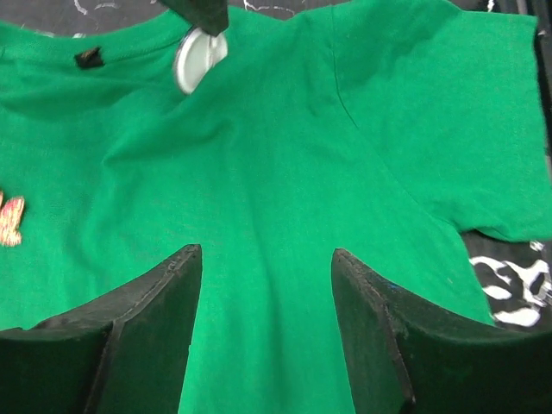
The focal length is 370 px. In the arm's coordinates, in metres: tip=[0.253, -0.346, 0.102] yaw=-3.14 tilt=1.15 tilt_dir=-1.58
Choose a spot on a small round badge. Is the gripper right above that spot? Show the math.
Small round badge: pixel (203, 47)
Going straight down, the gripper lands at: (261, 274)
Offset right in the image ≈ -0.036 m
Offset up in the image ≈ 0.121 m
Image right, in the arm's axes = (cos(yaw), sin(yaw)) = (cos(-3.14), sin(-3.14)) = (-1.000, -0.002)
Image up, in the arm's axes = (-sin(yaw), cos(yaw)) = (0.002, -1.000)
Move = offset right × image right + offset up × image up = -0.036 × (-1.000, -0.002) + 0.121 × (0.002, -1.000) = (0.036, -0.121) m
Goal = tip + move = (0.253, -0.346) + (0.036, -0.121) = (0.289, -0.467) m
Distance to move = √(0.036² + (-0.121)²) = 0.126 m
Lined up (within 0.02 m)? 0.126 ≥ 0.02, so no
